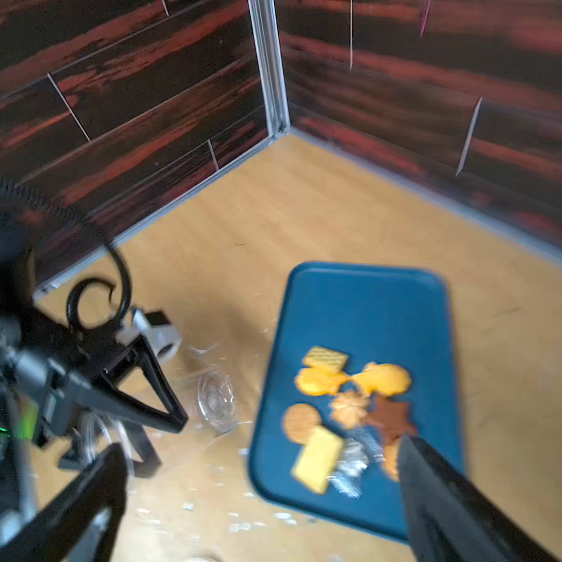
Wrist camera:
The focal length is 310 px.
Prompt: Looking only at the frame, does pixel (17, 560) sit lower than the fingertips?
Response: Yes.

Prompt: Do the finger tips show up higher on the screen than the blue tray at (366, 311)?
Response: No.

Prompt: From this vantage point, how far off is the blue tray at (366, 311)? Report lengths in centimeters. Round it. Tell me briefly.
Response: Maybe 44cm.

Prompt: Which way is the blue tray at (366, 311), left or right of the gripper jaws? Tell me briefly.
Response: Hmm, right.

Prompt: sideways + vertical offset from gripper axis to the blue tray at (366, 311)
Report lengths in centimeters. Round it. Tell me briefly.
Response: It's 15cm right and 15cm down.

